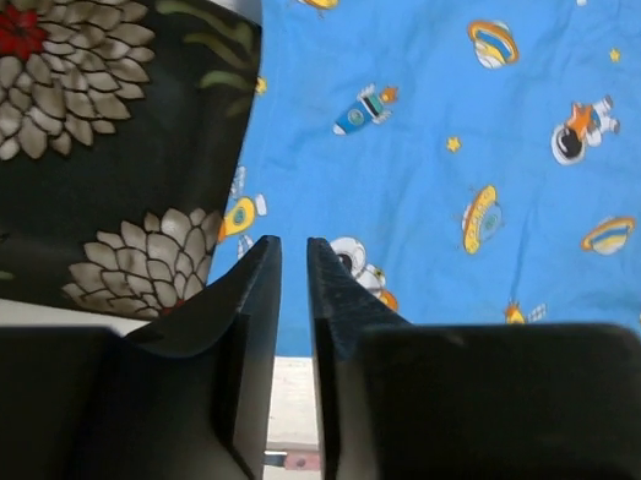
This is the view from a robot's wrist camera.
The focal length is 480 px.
(1) Which way must you shift to be aligned with the plate at <63, 113>: left or right?
Solution: Left.
(2) Looking at the gripper, is the placemat at <466, 113> off to its left or its right?
Solution: Right.
(3) Quick one: depth of the placemat at <466, 113> in cm?
Solution: 38.2 cm.
(4) What's the forward offset of the plate at <63, 113> from the fingertips along the tool axis in cm?
Solution: 12.7 cm.
